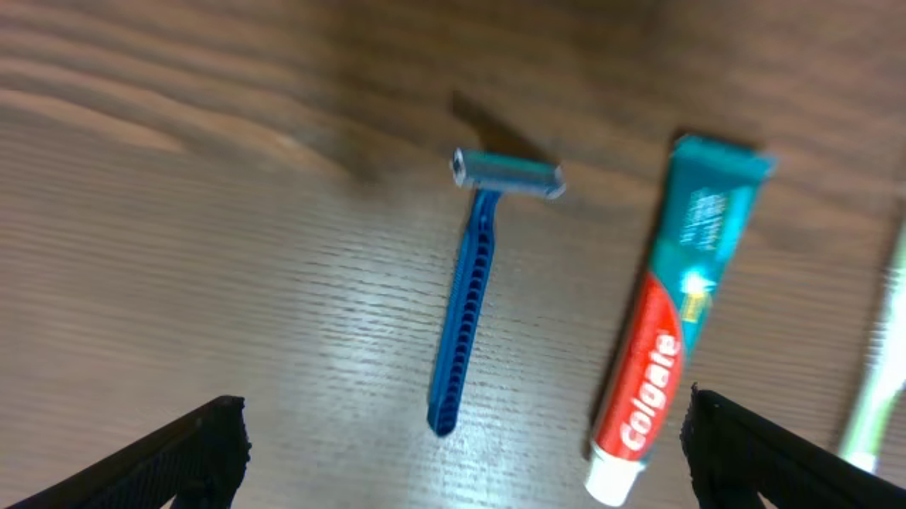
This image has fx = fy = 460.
Operator: If the end effector travels 6 cm straight along where it's pointed, does it stop short of the green toothbrush?
Robot: yes
Operator: In the gripper's frame, what is the left/right and up/down move toward the blue razor? In centimeters, please. Use signs: + is right and up.
Robot: [1.5, 2.8]
Operator: Horizontal and vertical move so the jaws point at the toothpaste tube? In centimeters, please. Count right and up as positive.
Robot: [9.5, 2.7]
Operator: Compared with the jaws, is the green toothbrush on the left or the right?
Robot: right
Operator: if the hand moves 17 cm straight ahead, does it still fall short of the blue razor
Robot: no
